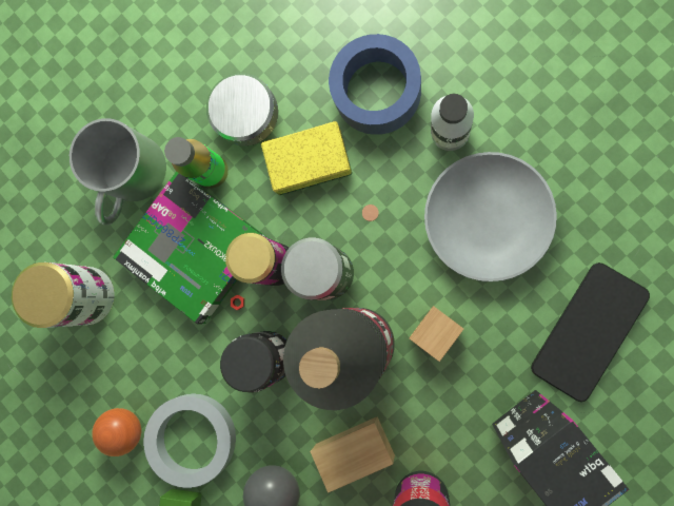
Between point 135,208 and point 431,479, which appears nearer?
point 431,479

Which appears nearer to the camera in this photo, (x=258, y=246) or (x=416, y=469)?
(x=258, y=246)

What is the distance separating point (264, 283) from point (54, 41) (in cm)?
45.7

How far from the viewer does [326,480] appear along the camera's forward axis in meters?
0.78

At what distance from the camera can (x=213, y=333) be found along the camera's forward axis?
856 millimetres

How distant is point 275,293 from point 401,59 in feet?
1.05

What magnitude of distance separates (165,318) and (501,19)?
1.837ft

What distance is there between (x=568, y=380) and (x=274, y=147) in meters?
0.44

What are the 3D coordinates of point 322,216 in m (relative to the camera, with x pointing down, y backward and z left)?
(-0.045, -0.849, 0.018)

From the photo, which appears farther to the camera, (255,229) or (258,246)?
(255,229)

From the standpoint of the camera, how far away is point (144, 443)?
32.80 inches

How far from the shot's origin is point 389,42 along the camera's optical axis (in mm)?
804

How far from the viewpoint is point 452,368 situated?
815mm

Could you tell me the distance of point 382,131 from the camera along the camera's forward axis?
0.83 m

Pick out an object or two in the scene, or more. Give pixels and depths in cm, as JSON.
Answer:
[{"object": "ball", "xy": [272, 488], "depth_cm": 77.1}, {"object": "can", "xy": [242, 109], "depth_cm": 83.5}, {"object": "bottle", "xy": [338, 356], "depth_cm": 54.1}, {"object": "box", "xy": [556, 455], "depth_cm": 59.4}]

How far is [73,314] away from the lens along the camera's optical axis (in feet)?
2.58

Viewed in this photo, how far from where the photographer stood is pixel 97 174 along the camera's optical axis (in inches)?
34.18

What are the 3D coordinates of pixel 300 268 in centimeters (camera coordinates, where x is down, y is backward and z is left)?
(1.6, -72.4, 3.8)
